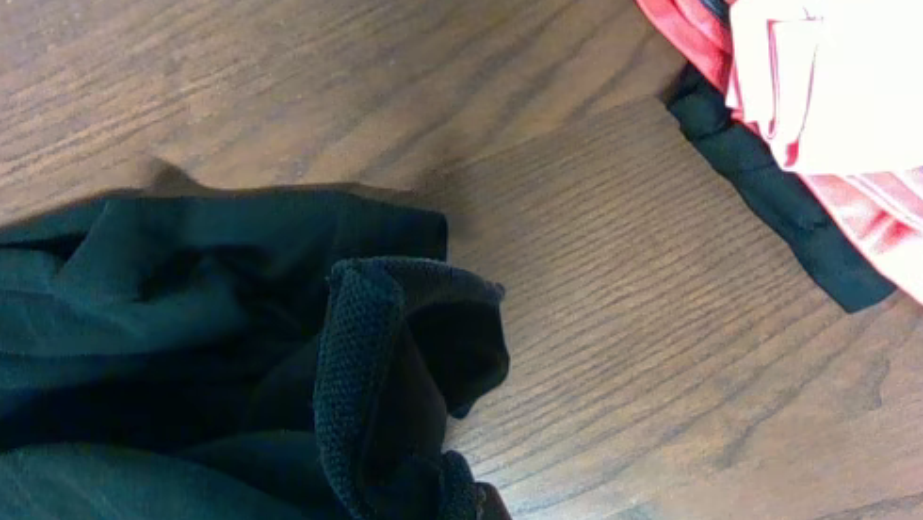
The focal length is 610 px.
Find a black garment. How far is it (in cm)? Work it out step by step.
Location: (729, 146)
Edge pixels: (676, 85), (873, 303)
Size in pixels = √((873 - 676)² + (303 - 85)²) = 294 px
Real size ≈ 13.5 cm
Depth = focal length × real size / size in pixels = 610 × 13.5 / 294 = 28.0 cm
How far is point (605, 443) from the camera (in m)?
0.288
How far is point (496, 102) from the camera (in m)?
0.292
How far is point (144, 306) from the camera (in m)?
0.280
